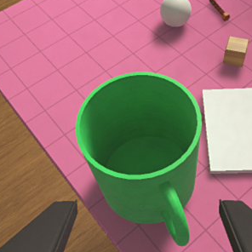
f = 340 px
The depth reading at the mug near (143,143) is 35.1cm.
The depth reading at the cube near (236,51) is 37.6cm.
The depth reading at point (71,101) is 39.6cm.
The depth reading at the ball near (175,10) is 40.9cm.
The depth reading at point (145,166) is 33.8cm.
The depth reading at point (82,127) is 26.0cm.
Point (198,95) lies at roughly 37.9cm from the camera.
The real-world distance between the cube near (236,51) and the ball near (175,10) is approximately 9.1cm.
